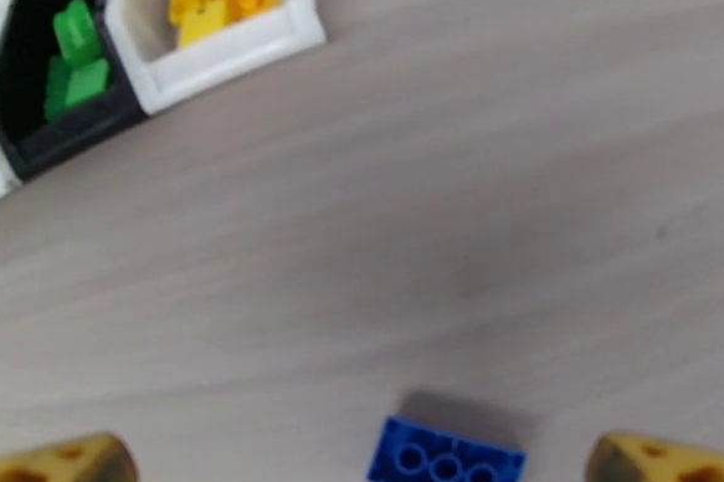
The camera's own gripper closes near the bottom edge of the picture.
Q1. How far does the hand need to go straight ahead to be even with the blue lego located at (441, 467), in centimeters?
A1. 7.2 cm

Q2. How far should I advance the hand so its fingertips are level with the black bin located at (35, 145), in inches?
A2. 9.1 in

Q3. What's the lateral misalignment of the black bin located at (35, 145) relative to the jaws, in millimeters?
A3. left 231 mm

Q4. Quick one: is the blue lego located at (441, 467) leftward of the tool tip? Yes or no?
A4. no

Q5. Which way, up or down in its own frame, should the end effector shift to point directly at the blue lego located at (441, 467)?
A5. down

